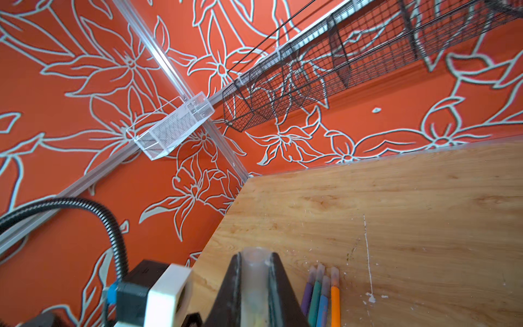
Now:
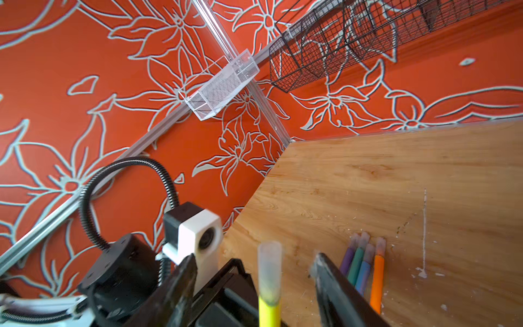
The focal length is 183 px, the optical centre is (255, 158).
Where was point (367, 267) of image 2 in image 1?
[326, 301]
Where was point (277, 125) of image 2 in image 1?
[235, 161]
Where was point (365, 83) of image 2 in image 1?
[308, 124]
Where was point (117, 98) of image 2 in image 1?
[45, 138]
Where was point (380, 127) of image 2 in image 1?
[324, 161]
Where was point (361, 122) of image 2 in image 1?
[308, 157]
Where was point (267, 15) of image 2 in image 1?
[220, 64]
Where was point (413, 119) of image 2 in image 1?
[348, 154]
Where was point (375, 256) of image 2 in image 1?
[331, 288]
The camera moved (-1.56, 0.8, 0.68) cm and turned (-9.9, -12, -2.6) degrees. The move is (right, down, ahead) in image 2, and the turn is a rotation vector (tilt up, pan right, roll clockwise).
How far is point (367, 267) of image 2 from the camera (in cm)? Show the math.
In image 1: (326, 301)
Lens distortion: small, but non-square pixels can throw off triangulation
Depth by eye ≈ 34.6 cm
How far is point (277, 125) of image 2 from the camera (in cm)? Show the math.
In image 1: (235, 161)
Lens distortion: small
Without the rotation = (235, 161) rotated by (9.9, 12, 2.6) degrees = (274, 129)
Disparity in y = 129 − 125 = 4 px, too small to triangulate
Depth by eye ≈ 90.7 cm
